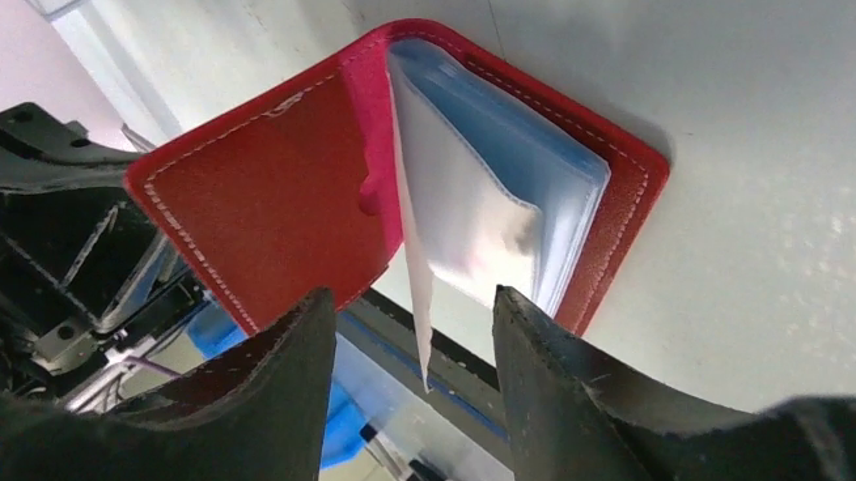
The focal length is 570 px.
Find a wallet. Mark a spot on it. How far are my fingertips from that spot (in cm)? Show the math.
Where the fingertips would meet: pixel (413, 295), depth ~ 14.9 cm
Wallet: pixel (412, 148), depth ~ 16.5 cm
Forward = object depth - fingertip depth = 16.5 - 14.9 = 1.6 cm
Right of the fingertips ~ 0.0 cm
Down from the fingertips ~ -4.1 cm
Total distance = sqrt(forward**2 + right**2 + down**2) = sqrt(1.6**2 + 0.0**2 + (-4.1)**2) = 4.4 cm
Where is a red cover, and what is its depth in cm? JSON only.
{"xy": [266, 191], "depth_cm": 16.0}
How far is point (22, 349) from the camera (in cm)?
28.0
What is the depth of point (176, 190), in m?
0.14
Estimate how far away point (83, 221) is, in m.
0.21
